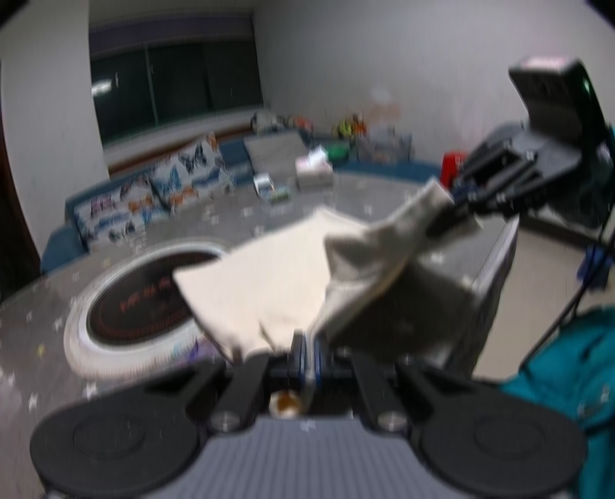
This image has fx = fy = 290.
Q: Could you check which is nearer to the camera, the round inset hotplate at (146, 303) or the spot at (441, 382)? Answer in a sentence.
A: Weighing the round inset hotplate at (146, 303) against the spot at (441, 382) for camera distance, the nearer is the spot at (441, 382).
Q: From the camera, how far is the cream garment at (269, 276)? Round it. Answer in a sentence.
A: The cream garment at (269, 276) lies at roughly 34 cm from the camera.
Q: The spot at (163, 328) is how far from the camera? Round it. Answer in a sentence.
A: The camera is separated from the spot at (163, 328) by 29 cm.
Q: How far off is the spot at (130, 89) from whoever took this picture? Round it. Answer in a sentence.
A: Relative to the camera, the spot at (130, 89) sits at a depth of 198 cm.
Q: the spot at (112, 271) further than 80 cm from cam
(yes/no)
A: No
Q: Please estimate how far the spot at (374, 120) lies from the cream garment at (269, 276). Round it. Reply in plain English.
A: Straight-line distance, the spot at (374, 120) to the cream garment at (269, 276): 241 cm.
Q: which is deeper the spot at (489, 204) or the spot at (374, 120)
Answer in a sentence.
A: Of the spot at (489, 204) and the spot at (374, 120), the more distant from the viewpoint is the spot at (374, 120).
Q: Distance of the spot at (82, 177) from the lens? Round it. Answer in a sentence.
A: The picture puts the spot at (82, 177) at a depth of 151 cm.
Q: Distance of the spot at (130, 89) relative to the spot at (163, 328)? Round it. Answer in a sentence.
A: A string stretched from the spot at (163, 328) to the spot at (130, 89) would measure 297 cm.
